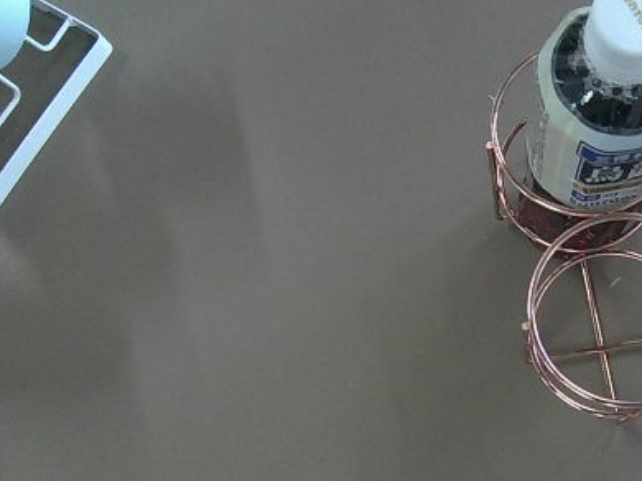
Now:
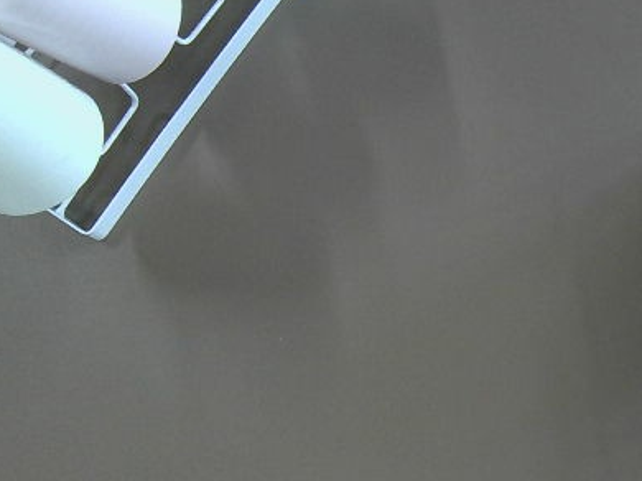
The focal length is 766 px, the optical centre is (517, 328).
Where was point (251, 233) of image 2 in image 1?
[51, 331]
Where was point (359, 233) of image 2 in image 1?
[161, 323]
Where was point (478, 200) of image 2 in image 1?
[280, 281]
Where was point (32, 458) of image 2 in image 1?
out of view
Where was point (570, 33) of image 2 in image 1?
[367, 111]
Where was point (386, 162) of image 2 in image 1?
[187, 250]
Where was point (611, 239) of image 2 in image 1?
[415, 312]
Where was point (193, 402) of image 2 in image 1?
out of view
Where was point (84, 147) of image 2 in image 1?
out of view
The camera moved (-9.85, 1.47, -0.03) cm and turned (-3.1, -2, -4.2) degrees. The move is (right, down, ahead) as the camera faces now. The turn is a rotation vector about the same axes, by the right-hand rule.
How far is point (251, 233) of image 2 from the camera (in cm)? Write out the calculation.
Match in image 1: (51, 331)
Lens distortion: small
Corrected for the turn = (51, 331) rotated by (3.1, 2, 4.2) degrees = (88, 257)
Shift in x = 88 - 251 = -163 px
Pixels from centre = 88 - 517 = -429 px
Depth = (focal length · move right - pixels from centre · move ahead) / shift = (766 · (-9.85) - (-429) · (-0.03)) / (-163) = (-7545.1 - 12.87) / (-163) = -7557.97 / (-163) = 46.4 cm
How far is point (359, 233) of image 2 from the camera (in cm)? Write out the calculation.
Match in image 1: (161, 323)
Lens distortion: small
Corrected for the turn = (161, 323) rotated by (3.1, 2, 4.2) degrees = (195, 257)
Shift in x = 195 - 359 = -164 px
Pixels from centre = 195 - 517 = -322 px
Depth = (focal length · move right - pixels from centre · move ahead) / shift = (766 · (-9.85) - (-322) · (-0.03)) / (-164) = (-7545.1 - 9.66) / (-164) = -7554.76 / (-164) = 46.1 cm
